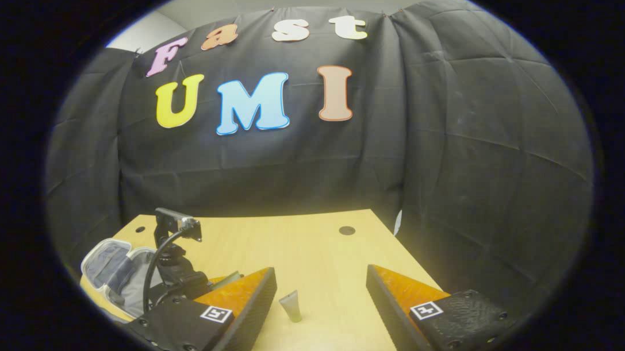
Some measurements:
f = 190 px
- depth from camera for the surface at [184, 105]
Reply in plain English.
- Close to 72.7 cm.
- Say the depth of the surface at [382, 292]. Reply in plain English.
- Somewhere near 8.7 cm.
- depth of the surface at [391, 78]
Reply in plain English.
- About 69.5 cm from the camera.
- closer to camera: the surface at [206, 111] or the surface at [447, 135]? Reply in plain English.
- The surface at [447, 135] is closer to the camera.
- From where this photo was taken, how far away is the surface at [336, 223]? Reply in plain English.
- About 66.4 cm from the camera.
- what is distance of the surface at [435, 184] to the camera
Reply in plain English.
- Around 63.0 cm.
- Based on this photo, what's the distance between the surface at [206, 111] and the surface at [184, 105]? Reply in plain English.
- It comes to 15.3 cm.
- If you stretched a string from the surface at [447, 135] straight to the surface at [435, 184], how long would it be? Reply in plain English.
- I'd say 22.0 cm.
